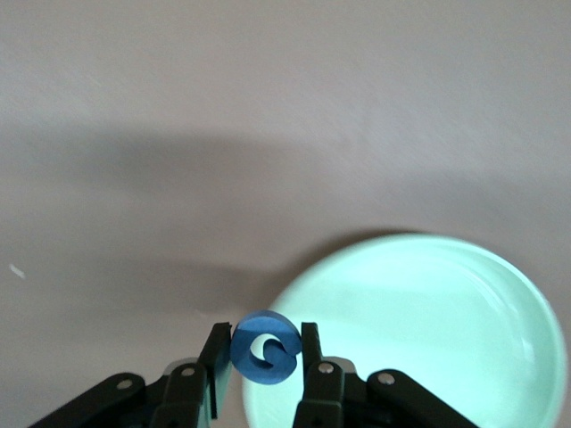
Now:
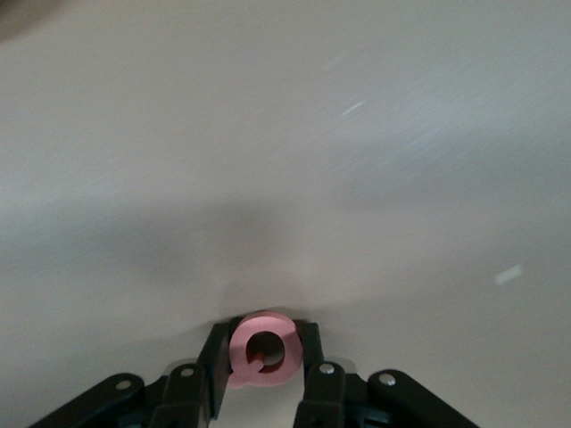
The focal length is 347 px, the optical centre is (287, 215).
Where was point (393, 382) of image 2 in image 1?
on the gripper
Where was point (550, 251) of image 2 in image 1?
[59, 259]
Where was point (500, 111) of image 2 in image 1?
[33, 144]
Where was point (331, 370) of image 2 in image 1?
on the gripper
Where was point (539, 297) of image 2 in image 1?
[47, 290]
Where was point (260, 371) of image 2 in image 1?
moved
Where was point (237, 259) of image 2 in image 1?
out of view
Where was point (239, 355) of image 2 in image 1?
moved
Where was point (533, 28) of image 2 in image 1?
[66, 89]
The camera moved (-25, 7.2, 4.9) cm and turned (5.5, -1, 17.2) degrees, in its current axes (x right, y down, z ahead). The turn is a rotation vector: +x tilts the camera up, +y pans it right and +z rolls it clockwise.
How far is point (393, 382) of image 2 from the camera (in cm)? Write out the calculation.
Match in image 1: it moves with the camera, so can't triangulate
Depth by eye ≈ 10.5 cm
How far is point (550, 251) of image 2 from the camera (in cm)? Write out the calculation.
Match in image 1: (59, 259)
Lens distortion: small
Corrected for the turn = (59, 259) rotated by (-5.5, 1, -17.2) degrees = (90, 358)
Shift in x = 90 - 550 = -460 px
Pixels from centre = 90 - 287 = -197 px
Depth = (focal length · move right - pixels from centre · move ahead) / shift = (347 · (-25) - (-197) · 4.9) / (-460) = (-8675 - (-965.3)) / (-460) = -7709.7 / (-460) = 16.8 cm
